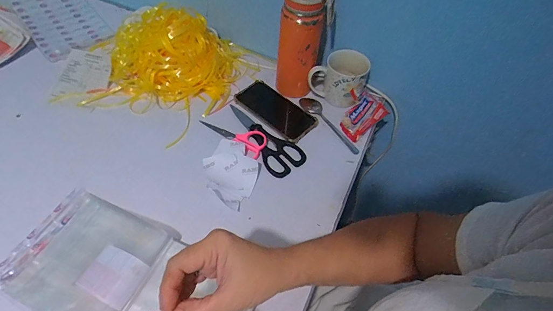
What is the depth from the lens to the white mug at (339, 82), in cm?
67.5
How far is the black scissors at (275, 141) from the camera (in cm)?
63.1
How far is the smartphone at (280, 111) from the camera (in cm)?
67.3
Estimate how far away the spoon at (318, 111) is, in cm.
66.6
